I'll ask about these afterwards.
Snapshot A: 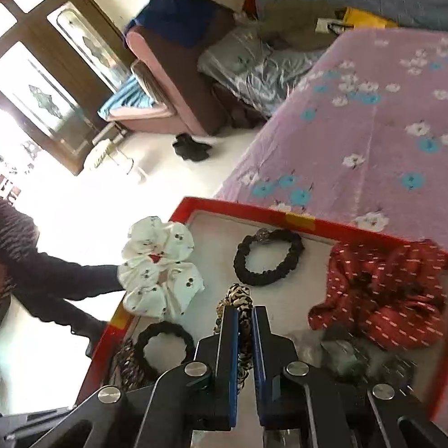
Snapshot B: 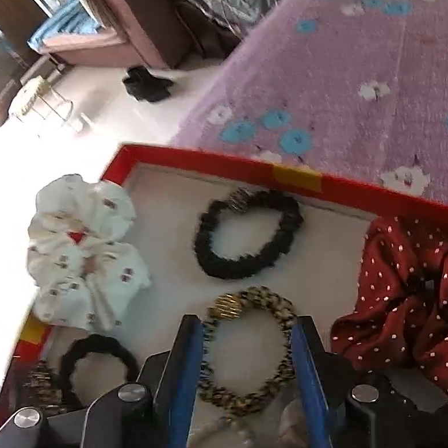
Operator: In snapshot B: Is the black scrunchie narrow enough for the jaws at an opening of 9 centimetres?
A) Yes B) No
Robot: A
